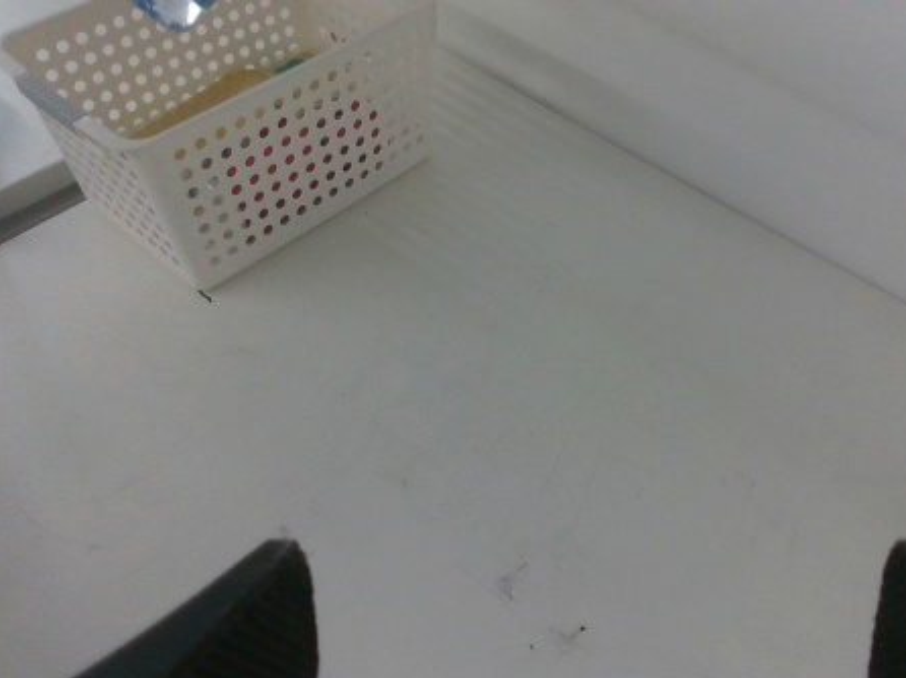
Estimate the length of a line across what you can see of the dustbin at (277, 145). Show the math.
Real span ~ 27.2 cm
Opposite edges: (57, 145), (429, 145)
Apparent span = 429 - 57 = 372 px
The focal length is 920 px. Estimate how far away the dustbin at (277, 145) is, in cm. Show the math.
Depth = focal length * real span / apparent span = 920 * 27.2 / 372 = 67.3 cm
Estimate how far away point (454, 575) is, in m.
0.535
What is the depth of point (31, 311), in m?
0.662
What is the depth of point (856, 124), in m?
0.633
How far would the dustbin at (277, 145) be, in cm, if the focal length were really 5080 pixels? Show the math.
Depth = focal length * real span / apparent span = 5080 * 27.2 / 372 = 371.4 cm
